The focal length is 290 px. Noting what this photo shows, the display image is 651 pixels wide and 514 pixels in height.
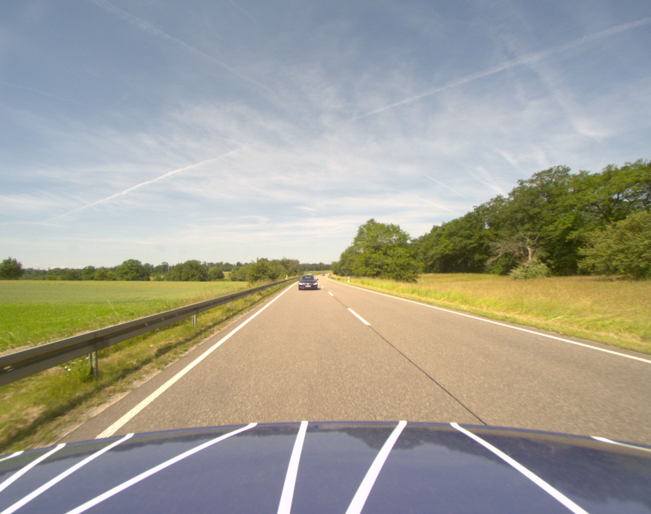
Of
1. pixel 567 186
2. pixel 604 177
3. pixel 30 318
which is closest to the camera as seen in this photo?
pixel 30 318

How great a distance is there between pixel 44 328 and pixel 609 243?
42.2 m

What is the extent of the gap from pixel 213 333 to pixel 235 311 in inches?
175

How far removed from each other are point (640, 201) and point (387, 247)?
131 feet

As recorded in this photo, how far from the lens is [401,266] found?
59494 mm

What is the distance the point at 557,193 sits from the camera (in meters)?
60.2

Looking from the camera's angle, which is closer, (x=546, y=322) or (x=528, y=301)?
(x=546, y=322)

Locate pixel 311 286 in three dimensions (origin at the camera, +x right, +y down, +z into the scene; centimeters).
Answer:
(-156, 297, 2888)

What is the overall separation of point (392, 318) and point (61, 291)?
68.7 metres

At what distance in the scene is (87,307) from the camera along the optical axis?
1227 inches

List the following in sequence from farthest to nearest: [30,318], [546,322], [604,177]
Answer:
1. [604,177]
2. [30,318]
3. [546,322]

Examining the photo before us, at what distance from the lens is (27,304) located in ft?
116

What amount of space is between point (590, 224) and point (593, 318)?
56.0 m

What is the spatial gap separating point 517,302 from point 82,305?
42690mm

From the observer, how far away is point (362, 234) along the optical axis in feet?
213

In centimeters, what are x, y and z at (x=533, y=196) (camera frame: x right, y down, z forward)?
(4352, -1235, 6573)

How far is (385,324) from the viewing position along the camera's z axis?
9.28m

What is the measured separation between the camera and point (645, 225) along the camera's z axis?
23921 mm

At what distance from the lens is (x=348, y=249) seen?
66142mm

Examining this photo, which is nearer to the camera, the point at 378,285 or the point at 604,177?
the point at 378,285

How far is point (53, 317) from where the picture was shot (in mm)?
23973

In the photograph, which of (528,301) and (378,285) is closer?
(528,301)

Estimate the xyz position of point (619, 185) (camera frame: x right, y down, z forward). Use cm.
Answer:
(4215, -1008, 4606)
